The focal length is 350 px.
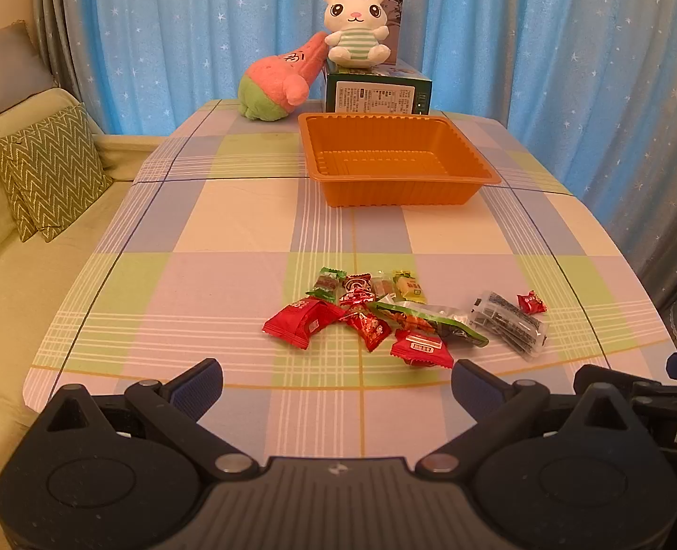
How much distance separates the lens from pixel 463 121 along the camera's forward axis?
0.795m

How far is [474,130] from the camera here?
0.753 metres

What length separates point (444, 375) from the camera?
30.6cm

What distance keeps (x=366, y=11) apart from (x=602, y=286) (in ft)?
2.046

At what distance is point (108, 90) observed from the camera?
1064mm

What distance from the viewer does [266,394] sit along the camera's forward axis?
0.284 meters

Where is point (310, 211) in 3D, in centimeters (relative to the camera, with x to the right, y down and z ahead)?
(-3.8, -8.5, 47.1)

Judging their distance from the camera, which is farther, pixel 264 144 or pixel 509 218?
pixel 264 144

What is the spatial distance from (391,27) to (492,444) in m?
0.801

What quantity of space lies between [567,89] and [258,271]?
986 millimetres

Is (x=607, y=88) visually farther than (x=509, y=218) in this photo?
Yes

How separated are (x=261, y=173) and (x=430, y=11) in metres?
0.662

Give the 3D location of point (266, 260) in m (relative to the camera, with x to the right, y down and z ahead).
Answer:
(-0.082, -0.016, 0.399)

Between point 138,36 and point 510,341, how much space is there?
1419 mm

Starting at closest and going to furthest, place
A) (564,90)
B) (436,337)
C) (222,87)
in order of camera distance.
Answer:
(436,337), (564,90), (222,87)

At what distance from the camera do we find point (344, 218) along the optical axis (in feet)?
1.530

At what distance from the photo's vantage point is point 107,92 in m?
1.067

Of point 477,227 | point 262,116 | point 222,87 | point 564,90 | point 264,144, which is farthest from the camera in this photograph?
point 222,87

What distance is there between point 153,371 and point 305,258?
0.687ft

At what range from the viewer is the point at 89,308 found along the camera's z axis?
0.326 m

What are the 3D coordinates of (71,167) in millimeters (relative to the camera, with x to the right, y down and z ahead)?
(-922, -373, 917)

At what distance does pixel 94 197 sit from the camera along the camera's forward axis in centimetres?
103.7

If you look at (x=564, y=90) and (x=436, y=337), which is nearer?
(x=436, y=337)
